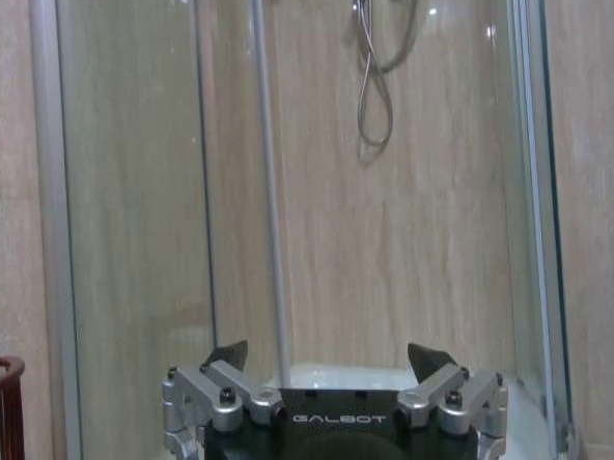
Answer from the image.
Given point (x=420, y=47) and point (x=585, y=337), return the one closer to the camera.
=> Point (x=585, y=337)
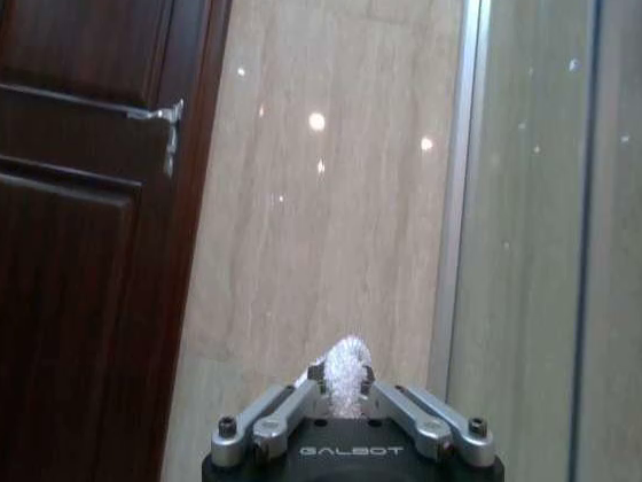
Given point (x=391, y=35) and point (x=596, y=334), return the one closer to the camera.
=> Point (x=596, y=334)
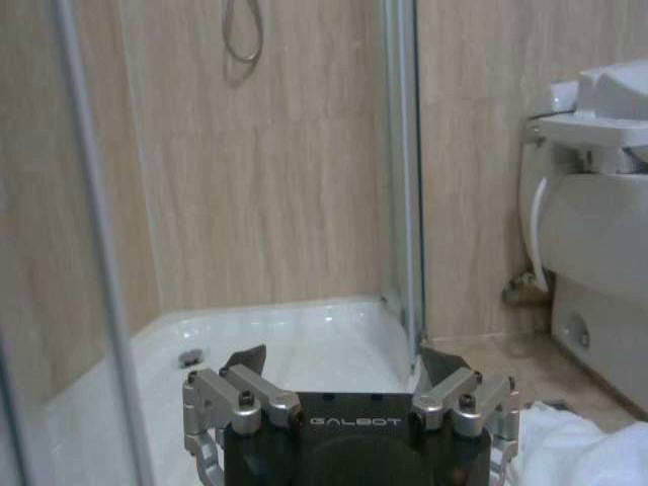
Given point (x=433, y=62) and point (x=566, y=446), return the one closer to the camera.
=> Point (x=566, y=446)
